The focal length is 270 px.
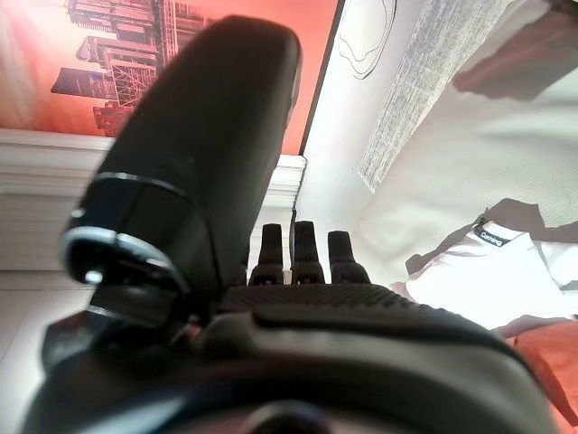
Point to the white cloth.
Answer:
(487, 280)

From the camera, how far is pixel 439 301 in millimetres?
368

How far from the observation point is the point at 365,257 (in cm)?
64.8
